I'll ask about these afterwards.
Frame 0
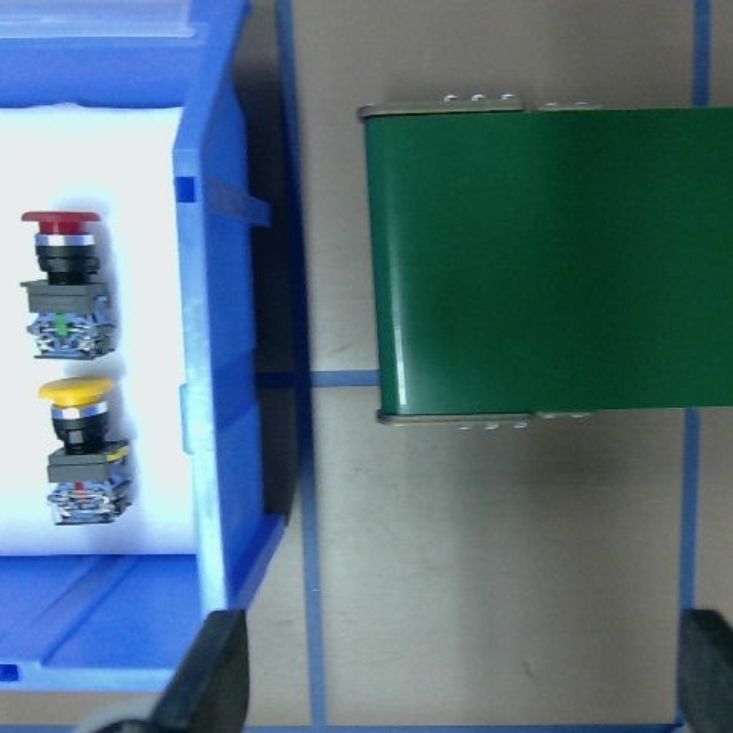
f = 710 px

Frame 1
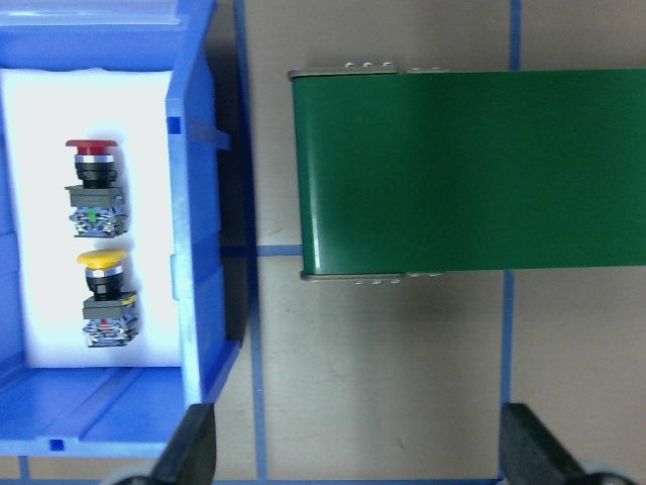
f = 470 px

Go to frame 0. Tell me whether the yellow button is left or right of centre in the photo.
left
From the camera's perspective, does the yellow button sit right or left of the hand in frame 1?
left
